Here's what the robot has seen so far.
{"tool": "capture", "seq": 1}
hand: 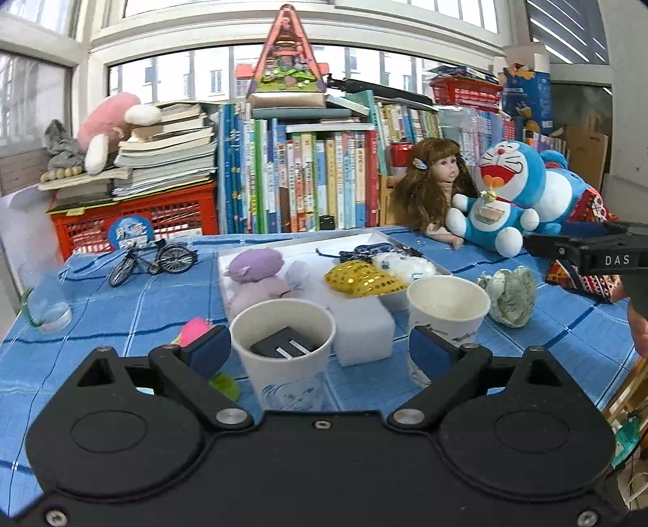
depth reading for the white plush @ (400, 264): 40.8 centimeters
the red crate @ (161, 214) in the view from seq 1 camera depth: 53.8 centimeters
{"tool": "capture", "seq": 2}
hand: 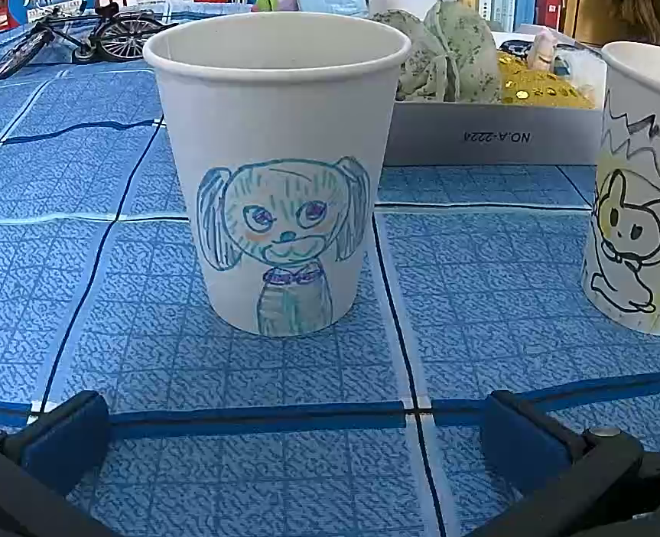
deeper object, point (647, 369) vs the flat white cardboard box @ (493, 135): the flat white cardboard box @ (493, 135)
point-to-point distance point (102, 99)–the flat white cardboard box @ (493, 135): 25.6 centimeters
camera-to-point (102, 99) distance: 35.6 centimeters
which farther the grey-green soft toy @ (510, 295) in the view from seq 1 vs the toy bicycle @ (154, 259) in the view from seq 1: the toy bicycle
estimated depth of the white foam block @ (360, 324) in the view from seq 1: 27.8 centimeters
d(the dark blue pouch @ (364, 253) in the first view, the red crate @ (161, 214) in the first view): 39.8 centimeters
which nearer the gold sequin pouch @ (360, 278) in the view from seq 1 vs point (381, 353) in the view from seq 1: point (381, 353) in the view from seq 1
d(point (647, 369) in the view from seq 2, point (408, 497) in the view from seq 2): 9.9 centimeters
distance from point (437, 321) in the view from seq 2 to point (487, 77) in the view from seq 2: 15.4 centimeters
